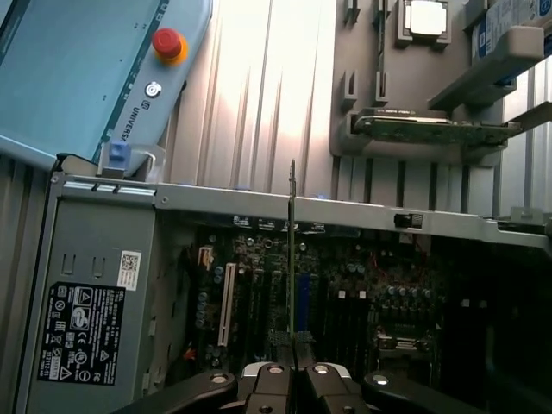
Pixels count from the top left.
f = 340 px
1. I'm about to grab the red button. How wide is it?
I'd put it at 2.9 centimeters.
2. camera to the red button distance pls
About 35.1 centimeters.
